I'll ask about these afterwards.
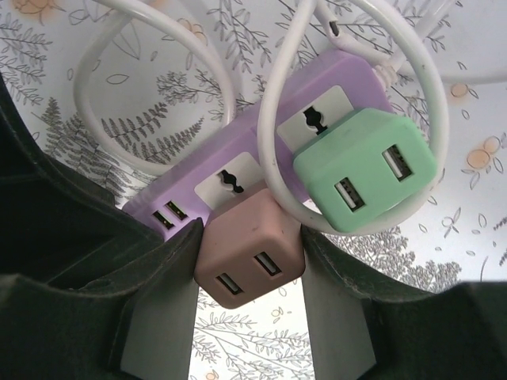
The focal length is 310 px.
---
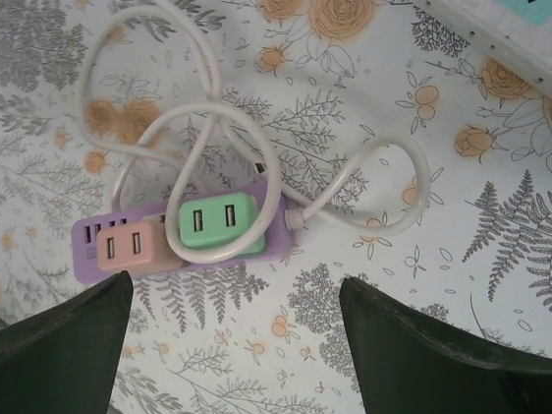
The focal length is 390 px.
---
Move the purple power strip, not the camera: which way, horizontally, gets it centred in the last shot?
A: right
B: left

A

